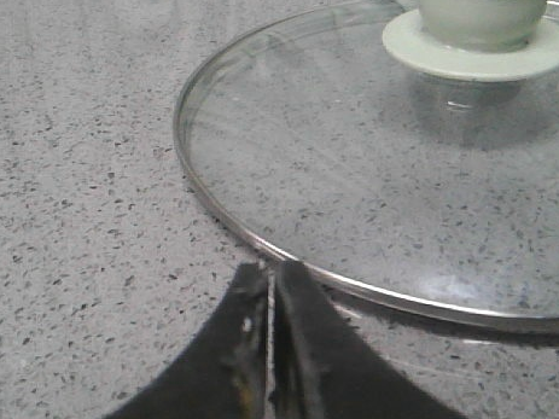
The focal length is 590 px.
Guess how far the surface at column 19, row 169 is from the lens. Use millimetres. Roughly 241 mm
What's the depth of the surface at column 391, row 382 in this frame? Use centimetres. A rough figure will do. Roughly 7 cm
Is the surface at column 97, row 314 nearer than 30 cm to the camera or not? Yes
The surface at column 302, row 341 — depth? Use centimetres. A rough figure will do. Roughly 8 cm
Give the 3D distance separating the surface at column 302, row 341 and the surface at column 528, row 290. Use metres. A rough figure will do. Roughly 0.12 m
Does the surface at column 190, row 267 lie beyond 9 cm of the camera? Yes
